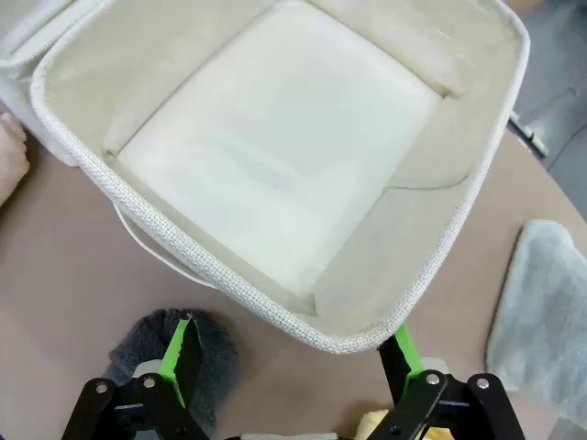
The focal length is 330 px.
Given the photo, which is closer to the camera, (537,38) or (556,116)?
(556,116)

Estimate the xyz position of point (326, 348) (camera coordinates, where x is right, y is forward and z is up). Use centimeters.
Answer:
(1.2, 11.6, -4.4)

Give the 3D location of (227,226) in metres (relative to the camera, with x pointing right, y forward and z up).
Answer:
(-0.050, 0.249, 0.001)

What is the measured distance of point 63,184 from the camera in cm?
23.5

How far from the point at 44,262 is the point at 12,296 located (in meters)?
0.050

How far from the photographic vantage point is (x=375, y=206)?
0.869ft

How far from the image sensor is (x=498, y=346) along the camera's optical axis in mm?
255

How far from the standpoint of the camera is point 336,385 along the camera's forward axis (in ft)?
0.803

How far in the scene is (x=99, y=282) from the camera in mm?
229

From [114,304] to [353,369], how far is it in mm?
196

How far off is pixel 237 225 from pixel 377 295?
134 millimetres

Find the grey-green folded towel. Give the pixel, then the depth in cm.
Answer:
(541,303), 23.2 cm

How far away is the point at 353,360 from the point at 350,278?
89 millimetres

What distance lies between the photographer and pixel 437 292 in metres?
0.272

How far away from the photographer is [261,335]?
9.56 inches

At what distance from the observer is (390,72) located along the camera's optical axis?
0.977 feet

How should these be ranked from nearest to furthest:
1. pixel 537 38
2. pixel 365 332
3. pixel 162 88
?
pixel 365 332
pixel 162 88
pixel 537 38

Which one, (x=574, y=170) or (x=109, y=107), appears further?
(x=574, y=170)
